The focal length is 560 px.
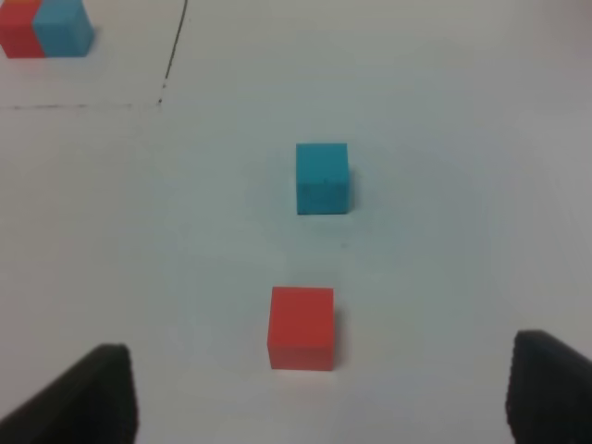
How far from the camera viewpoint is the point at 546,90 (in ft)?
1.64

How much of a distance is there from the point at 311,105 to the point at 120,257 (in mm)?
212

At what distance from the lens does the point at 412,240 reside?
0.40 meters

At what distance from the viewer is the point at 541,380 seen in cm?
10.4

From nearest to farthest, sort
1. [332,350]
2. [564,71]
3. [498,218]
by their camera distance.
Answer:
1. [332,350]
2. [498,218]
3. [564,71]

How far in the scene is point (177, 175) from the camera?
446 mm

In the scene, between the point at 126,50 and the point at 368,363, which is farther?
the point at 126,50

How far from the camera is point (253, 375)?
13.46 inches

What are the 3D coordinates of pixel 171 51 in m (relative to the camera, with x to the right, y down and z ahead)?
(-0.120, -0.171, 0.549)

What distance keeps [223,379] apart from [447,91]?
32.3 centimetres

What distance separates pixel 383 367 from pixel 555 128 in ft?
0.87

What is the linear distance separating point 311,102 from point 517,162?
18.0 centimetres

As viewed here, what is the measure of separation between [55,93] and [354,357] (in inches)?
14.35

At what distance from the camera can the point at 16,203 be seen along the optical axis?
43.2 cm

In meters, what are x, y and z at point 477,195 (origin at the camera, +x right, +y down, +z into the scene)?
(0.140, -0.023, 0.426)

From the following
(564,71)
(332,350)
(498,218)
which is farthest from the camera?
(564,71)

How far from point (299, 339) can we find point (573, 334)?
175 millimetres

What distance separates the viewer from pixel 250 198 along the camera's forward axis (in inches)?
16.91

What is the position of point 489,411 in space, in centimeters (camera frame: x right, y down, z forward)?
(11.3, 10.7, 32.5)

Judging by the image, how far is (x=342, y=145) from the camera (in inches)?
16.14

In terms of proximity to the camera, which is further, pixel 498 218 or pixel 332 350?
pixel 498 218

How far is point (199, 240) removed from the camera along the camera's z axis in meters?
0.41
